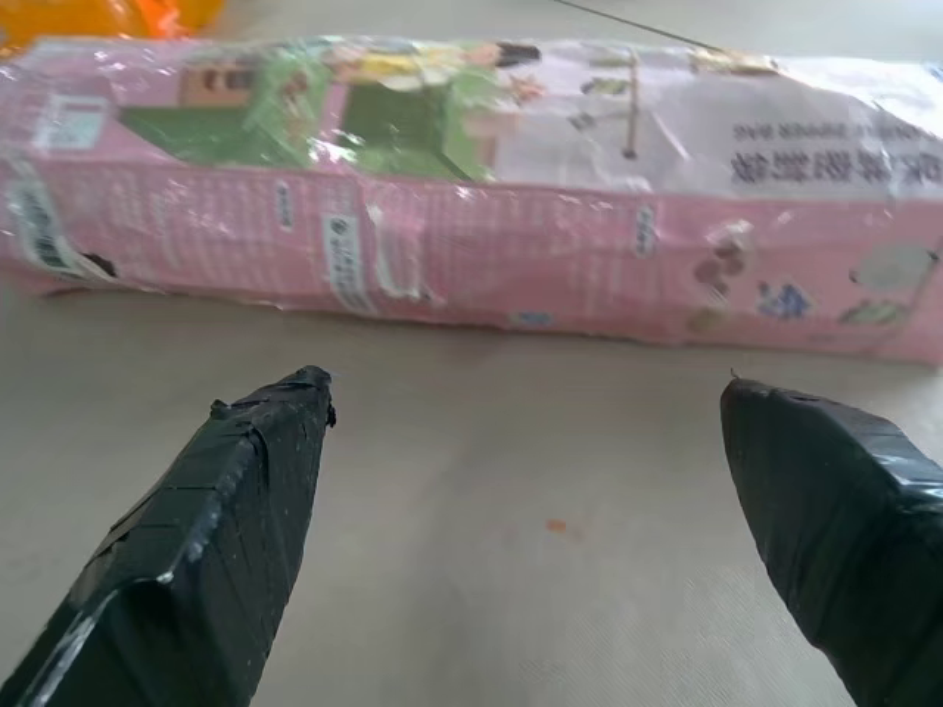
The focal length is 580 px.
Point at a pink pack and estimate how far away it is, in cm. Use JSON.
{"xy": [591, 187], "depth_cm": 13.1}
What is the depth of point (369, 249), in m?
0.14
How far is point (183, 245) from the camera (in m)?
0.15
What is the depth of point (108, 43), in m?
0.16
